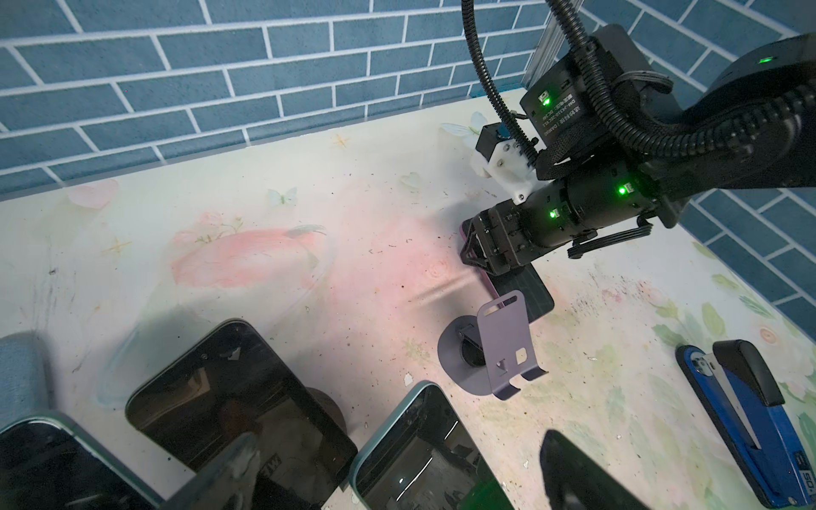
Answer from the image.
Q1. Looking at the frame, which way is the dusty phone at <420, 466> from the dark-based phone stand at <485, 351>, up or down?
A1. Down.

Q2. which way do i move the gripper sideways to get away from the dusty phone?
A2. Left.

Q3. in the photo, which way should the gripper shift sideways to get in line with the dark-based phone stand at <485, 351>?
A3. Right.

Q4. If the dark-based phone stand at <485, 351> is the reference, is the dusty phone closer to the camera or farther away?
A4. Closer.

